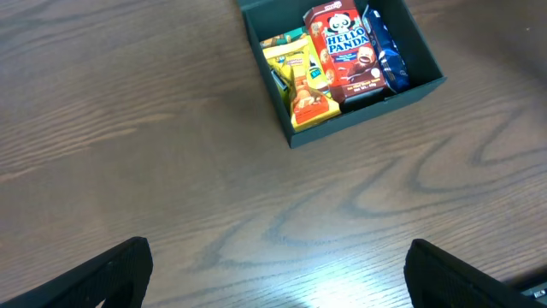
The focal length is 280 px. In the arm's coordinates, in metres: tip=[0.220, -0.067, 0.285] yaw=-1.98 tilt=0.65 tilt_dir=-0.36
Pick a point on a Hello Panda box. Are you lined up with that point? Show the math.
Hello Panda box: pixel (333, 20)
Spot straight below the gripper: (283, 220)
Offset right in the image ~ 0.069 m
Offset up in the image ~ 0.272 m
Image right, in the arm's axes = (cos(yaw), sin(yaw)) = (cos(-1.98), sin(-1.98)) = (-0.398, -0.917)
Image up, in the arm's axes = (-sin(yaw), cos(yaw)) = (0.917, -0.398)
Move = offset right * image right + offset up * image up = 0.069 * (-0.398, -0.917) + 0.272 * (0.917, -0.398) = (0.222, -0.172) m
Target = tip + move = (0.220, -0.067) + (0.222, -0.172) = (0.442, -0.239) m
Distance to move = sqrt(0.222**2 + (-0.172)**2) = 0.281 m
Lined up (within 0.02 m)? 0.281 >= 0.02, so no
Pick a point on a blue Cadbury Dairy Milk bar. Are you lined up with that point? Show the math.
Blue Cadbury Dairy Milk bar: pixel (391, 63)
Spot straight below the gripper: (283, 220)
Offset right in the image ~ 0.149 m
Offset up in the image ~ 0.213 m
Image right, in the arm's axes = (cos(yaw), sin(yaw)) = (cos(-1.98), sin(-1.98)) = (-0.398, -0.917)
Image up, in the arm's axes = (-sin(yaw), cos(yaw)) = (0.917, -0.398)
Move = offset right * image right + offset up * image up = 0.149 * (-0.398, -0.917) + 0.213 * (0.917, -0.398) = (0.136, -0.221) m
Target = tip + move = (0.220, -0.067) + (0.136, -0.221) = (0.356, -0.288) m
Distance to move = sqrt(0.136**2 + (-0.221)**2) = 0.259 m
Lined up (within 0.02 m)? 0.259 >= 0.02, so no
